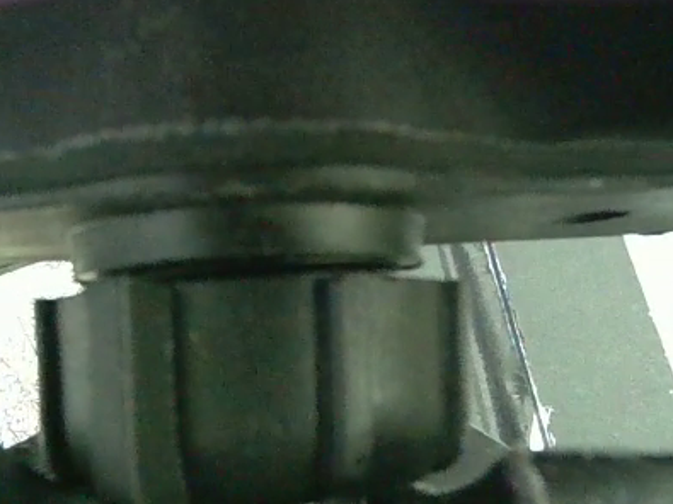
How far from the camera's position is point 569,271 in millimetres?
294

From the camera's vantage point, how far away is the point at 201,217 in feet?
0.16

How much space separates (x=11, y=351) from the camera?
24.1cm

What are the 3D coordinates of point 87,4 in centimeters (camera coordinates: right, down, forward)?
(-1.6, -1.5, 4.4)

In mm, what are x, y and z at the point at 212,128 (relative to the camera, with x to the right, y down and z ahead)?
(-7, -7, 42)

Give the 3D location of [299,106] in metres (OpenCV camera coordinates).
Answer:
(-0.002, -0.008, 0.042)

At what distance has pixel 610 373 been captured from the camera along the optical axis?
281 mm

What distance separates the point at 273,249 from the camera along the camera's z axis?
0.05 m

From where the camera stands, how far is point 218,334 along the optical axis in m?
0.05

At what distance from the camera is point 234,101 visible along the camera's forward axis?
0.04m

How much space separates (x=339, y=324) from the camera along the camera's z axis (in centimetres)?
5.1

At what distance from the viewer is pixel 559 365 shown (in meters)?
0.28
